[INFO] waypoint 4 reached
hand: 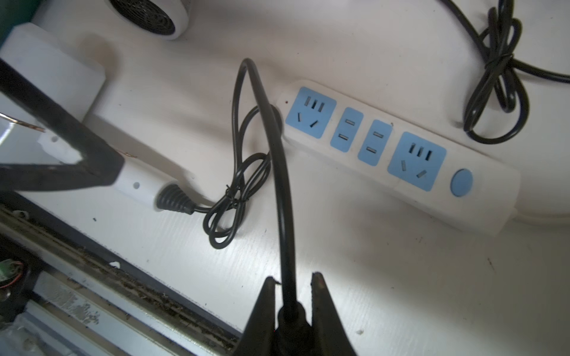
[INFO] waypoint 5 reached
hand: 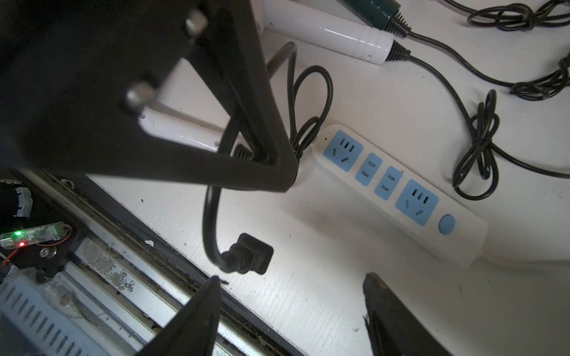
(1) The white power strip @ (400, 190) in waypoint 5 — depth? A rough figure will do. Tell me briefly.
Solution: Around 8 in.
